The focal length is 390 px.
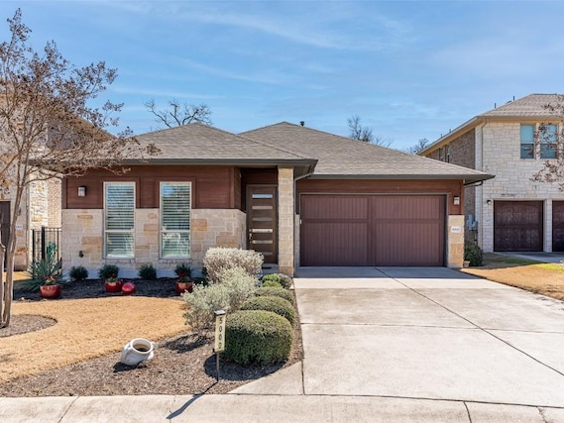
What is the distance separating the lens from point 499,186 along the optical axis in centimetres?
1581

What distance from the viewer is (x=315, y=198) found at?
1211 centimetres

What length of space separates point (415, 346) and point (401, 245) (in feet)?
25.6

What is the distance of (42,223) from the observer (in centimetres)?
1278

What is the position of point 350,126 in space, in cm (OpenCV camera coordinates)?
(678, -845, 3906)

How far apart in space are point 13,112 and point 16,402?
4.17 m

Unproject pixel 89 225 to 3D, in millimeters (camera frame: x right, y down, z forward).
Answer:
(-4647, 336, 9498)

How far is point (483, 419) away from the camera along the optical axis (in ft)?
10.5

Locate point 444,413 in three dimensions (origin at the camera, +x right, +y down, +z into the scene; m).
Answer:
(1.34, 1.67, 3.26)

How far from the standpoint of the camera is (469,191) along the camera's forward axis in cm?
1705

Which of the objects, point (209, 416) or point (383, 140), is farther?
point (383, 140)

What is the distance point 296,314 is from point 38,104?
4900 millimetres

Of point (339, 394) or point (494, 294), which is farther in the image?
point (494, 294)

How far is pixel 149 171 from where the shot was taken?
31.2 feet

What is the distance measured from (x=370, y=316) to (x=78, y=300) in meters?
5.50

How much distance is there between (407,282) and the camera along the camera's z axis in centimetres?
935

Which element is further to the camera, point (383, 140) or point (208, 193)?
point (383, 140)

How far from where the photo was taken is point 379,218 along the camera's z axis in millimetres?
12183

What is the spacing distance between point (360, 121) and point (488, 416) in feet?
123

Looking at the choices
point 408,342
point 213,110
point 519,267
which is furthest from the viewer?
point 213,110

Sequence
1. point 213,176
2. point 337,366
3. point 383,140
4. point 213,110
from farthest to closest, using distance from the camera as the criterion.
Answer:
point 383,140 → point 213,110 → point 213,176 → point 337,366

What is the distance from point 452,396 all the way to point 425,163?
9949mm

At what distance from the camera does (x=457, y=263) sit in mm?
12052
